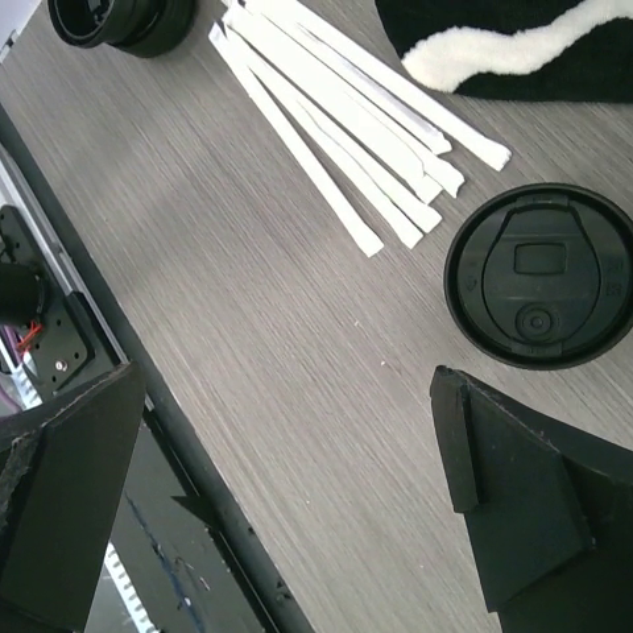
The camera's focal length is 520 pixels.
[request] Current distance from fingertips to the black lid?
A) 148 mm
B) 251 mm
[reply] A)
